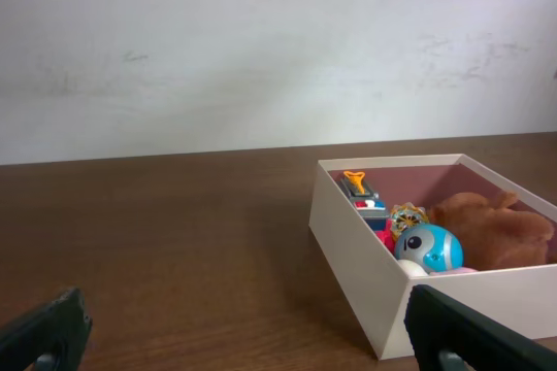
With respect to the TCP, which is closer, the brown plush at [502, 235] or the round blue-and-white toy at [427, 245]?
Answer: round blue-and-white toy
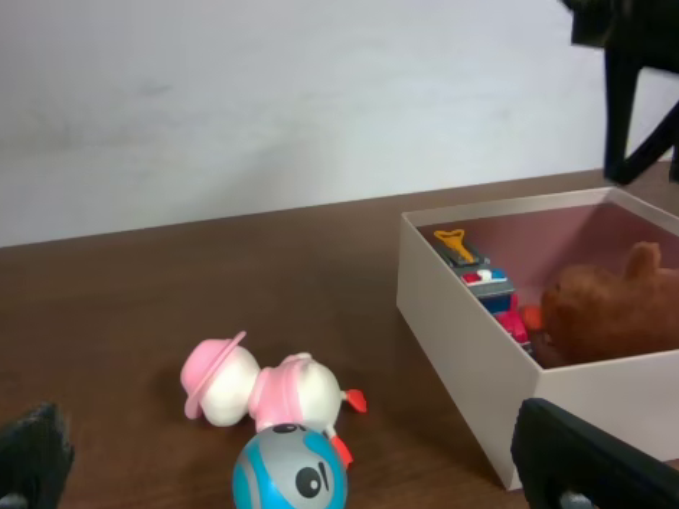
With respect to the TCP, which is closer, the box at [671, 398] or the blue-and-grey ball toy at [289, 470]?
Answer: blue-and-grey ball toy
